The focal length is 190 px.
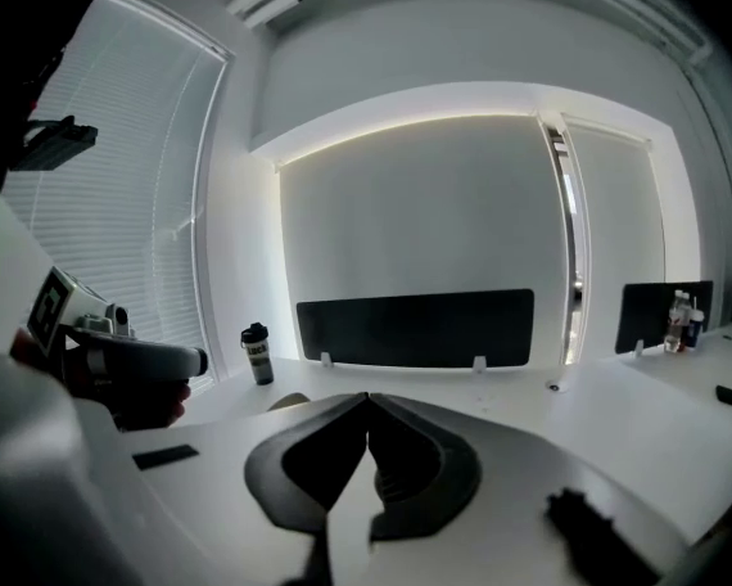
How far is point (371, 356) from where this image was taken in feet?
2.13

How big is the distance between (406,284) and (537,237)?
0.56 meters

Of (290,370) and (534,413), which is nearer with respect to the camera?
(534,413)

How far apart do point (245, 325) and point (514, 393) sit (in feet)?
3.29

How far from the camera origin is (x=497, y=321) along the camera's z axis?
0.49 meters

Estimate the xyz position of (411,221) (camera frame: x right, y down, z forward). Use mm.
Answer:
(182, -287, 743)

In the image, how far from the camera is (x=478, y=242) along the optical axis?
2.187 ft

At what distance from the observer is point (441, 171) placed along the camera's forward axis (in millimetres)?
677

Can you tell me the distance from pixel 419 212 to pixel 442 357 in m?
0.55

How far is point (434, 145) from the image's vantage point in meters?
0.67

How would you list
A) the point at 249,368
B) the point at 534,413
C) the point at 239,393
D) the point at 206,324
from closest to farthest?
the point at 534,413 < the point at 239,393 < the point at 206,324 < the point at 249,368

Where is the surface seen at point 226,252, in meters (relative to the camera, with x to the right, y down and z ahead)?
(-0.588, -0.173, 0.713)

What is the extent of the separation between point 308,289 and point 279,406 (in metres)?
0.62

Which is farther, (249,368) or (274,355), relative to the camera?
(274,355)

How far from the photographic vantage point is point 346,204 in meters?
0.82

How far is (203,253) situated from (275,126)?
691mm

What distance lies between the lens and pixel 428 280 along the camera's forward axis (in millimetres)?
747

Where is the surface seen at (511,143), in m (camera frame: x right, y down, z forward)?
(0.588, -0.615, 0.560)

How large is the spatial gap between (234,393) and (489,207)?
1147 mm

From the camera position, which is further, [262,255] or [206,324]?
[262,255]

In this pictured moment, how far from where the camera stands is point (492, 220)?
637 mm

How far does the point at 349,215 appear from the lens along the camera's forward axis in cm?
82.5

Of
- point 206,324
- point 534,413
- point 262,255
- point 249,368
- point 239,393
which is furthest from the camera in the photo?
point 262,255
